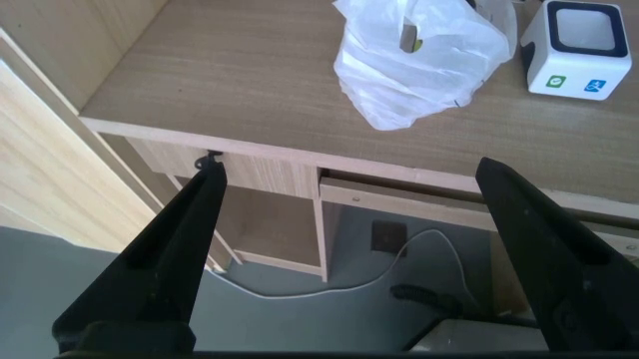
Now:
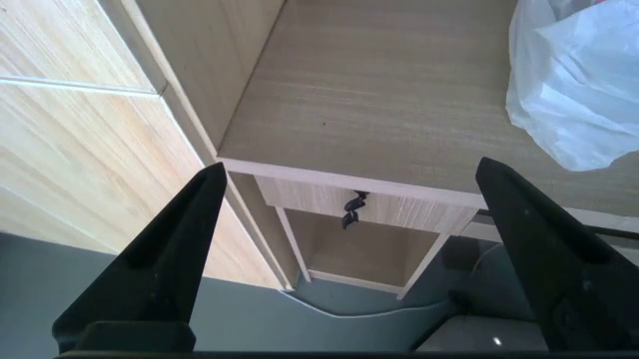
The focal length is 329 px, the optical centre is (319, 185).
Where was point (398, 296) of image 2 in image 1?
[323, 278]
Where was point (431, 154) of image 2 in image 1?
[265, 115]
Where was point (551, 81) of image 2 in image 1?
[347, 47]
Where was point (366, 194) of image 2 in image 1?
[220, 154]
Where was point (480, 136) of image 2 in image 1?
[313, 101]
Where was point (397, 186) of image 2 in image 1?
[229, 142]
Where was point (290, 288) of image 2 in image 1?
[220, 269]
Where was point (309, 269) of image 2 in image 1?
[234, 250]
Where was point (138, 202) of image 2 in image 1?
[33, 168]
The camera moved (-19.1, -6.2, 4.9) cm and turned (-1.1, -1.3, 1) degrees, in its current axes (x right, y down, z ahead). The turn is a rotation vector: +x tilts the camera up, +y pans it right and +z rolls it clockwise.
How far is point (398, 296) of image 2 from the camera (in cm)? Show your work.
Same point in image 1: (323, 278)
Lens distortion: small
Without the rotation = (323, 278) rotated by (1.1, 1.3, -1) degrees = (332, 271)
Parallax in x = 332 - 398 = -66 px
Pixels from centre = 332 - 319 = 13 px
Depth = (focal length * move right - pixels from centre * move ahead) / parallax = (329 * (-19.1) - 13 * 4.9) / (-66) = (-6283.9 - 63.7) / (-66) = -6347.6 / (-66) = 96.2 cm
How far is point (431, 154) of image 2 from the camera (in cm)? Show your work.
Same point in image 1: (265, 115)
Lens distortion: small
Without the rotation = (265, 115) rotated by (1.1, 1.3, -1) degrees = (271, 110)
Parallax in x = 271 - 431 = -160 px
Pixels from centre = 271 - 319 = -48 px
Depth = (focal length * move right - pixels from centre * move ahead) / parallax = (329 * (-19.1) - (-48) * 4.9) / (-160) = (-6283.9 - (-235.2)) / (-160) = -6048.7 / (-160) = 37.8 cm
